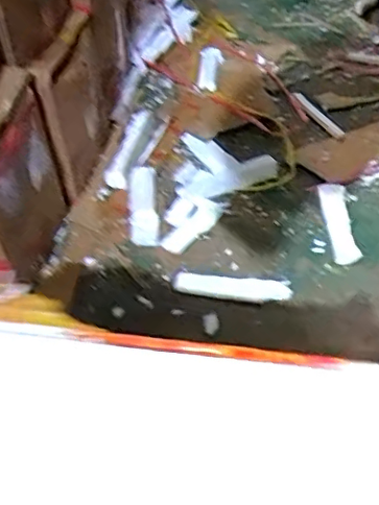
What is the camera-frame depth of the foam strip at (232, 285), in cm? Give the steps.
Opposite edges: (171, 282), (292, 293)
True size across the view ≈ 15.2 cm
Size in pixels = √((292 − 171)² + (293 − 282)²) = 121 px
Focal length ≈ 610 px
Distance from the camera = focal length × true size / size in pixels = 610 × 15.2 / 121 = 76.6 cm
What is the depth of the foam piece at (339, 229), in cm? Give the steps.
Opposite edges: (328, 183), (349, 265)
True size across the view ≈ 11.4 cm
Size in pixels = √((349 − 328)² + (265 − 183)²) = 85 px
Distance from the camera = focal length × true size / size in pixels = 610 × 11.4 / 85 = 81.8 cm
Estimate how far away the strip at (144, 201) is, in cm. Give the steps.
Opposite edges: (142, 166), (145, 246)
True size across the view ≈ 10.9 cm
Size in pixels = √((145 − 142)² + (246 − 166)²) = 80 px
Distance from the camera = focal length × true size / size in pixels = 610 × 10.9 / 80 = 83.1 cm
